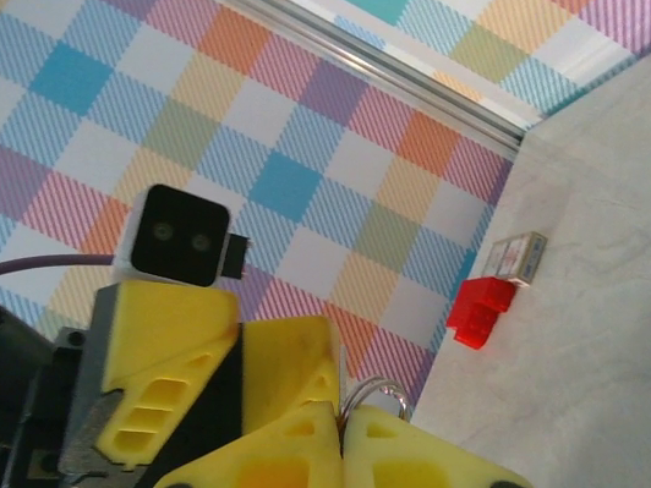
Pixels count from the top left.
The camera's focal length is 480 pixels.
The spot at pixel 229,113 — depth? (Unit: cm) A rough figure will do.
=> 74 centimetres
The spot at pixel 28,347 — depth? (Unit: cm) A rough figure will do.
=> 23 centimetres
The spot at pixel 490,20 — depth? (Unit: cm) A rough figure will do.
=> 61 centimetres
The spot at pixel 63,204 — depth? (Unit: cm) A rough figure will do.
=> 68 centimetres
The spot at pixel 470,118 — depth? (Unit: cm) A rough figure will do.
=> 78 centimetres
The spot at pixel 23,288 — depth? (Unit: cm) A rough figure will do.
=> 66 centimetres
